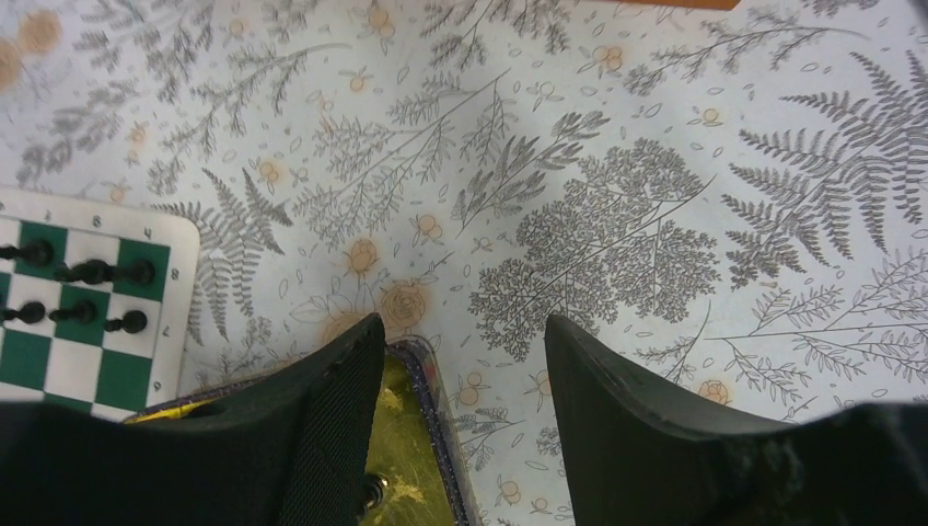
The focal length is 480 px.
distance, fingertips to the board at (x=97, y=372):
298 mm
